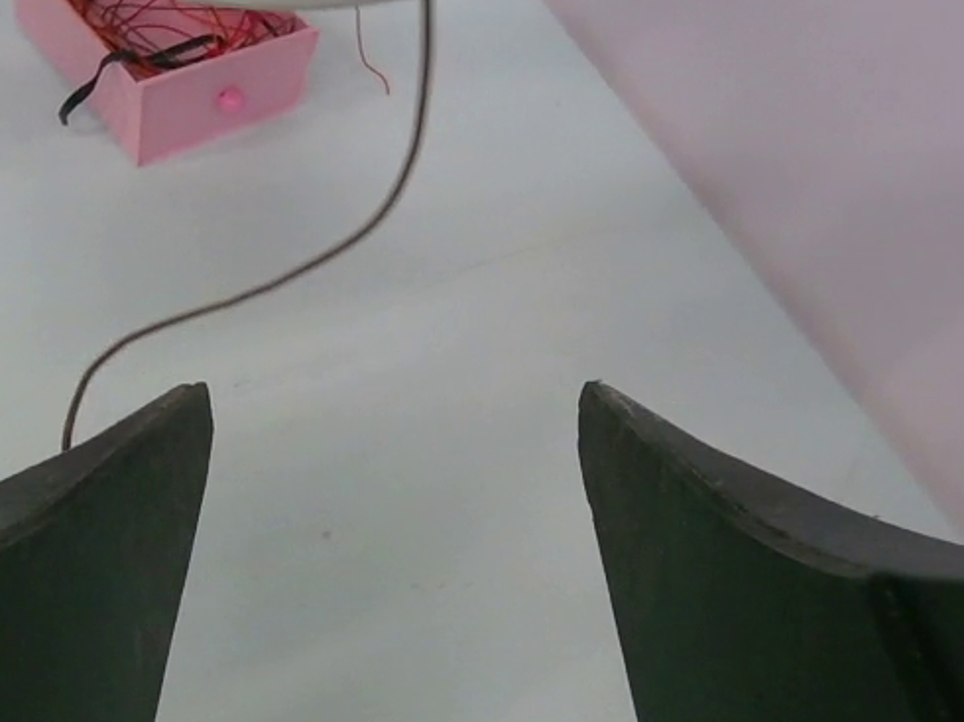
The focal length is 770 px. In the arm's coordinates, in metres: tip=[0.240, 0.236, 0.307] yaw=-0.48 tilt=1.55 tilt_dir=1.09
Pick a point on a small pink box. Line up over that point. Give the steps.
Small pink box: pixel (164, 113)
Going straight down, the gripper lands at: (224, 687)
Error right in the picture ~ -0.092 m
Error up in the picture ~ 0.338 m
Picture right, in the arm's axes = (cos(yaw), sin(yaw)) = (cos(-0.48), sin(-0.48)) = (0.887, -0.462)
Picture up, in the arm's axes = (-sin(yaw), cos(yaw)) = (0.462, 0.887)
Move = error right * picture right + error up * picture up = -0.092 * (0.887, -0.462) + 0.338 * (0.462, 0.887) = (0.075, 0.342) m
Target = tip + move = (0.240, 0.236) + (0.075, 0.342) = (0.315, 0.578) m
Distance to move = sqrt(0.075**2 + 0.342**2) = 0.350 m
Lined up before moving (within 0.02 m)? 0.350 >= 0.02, so no
